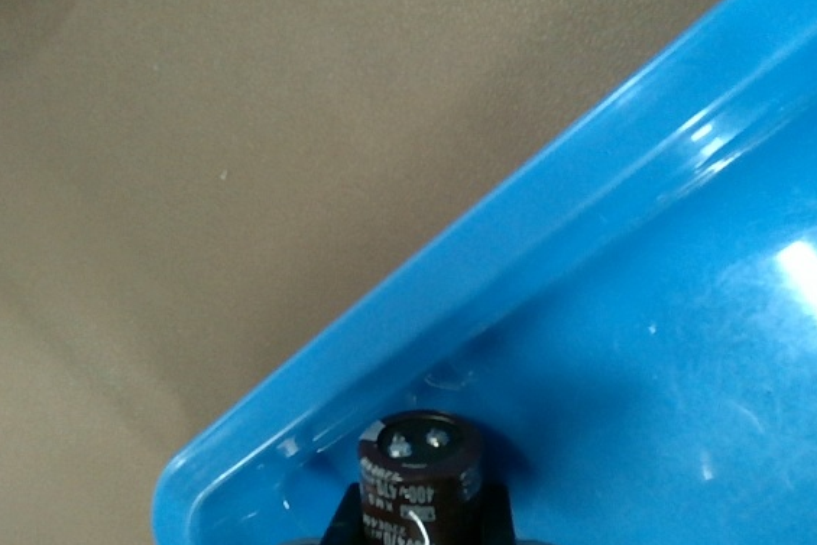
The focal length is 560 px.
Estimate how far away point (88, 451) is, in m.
0.19
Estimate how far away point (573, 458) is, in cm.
14.5
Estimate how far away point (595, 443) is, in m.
0.14
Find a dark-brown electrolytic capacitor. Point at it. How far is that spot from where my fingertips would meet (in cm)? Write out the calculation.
Where the fingertips would meet: pixel (426, 536), depth ≈ 16.4 cm
Dark-brown electrolytic capacitor: pixel (414, 477), depth ≈ 12.2 cm
Ahead = object depth − fingertip depth = 12.2 − 16.4 = -4.2 cm
Right of the fingertips ≈ 0.0 cm
Down from the fingertips ≈ -2.9 cm
Distance = √(ahead² + right² + down²) = √((-4.2)² + 0.0² + (-2.9)²) = 5.1 cm
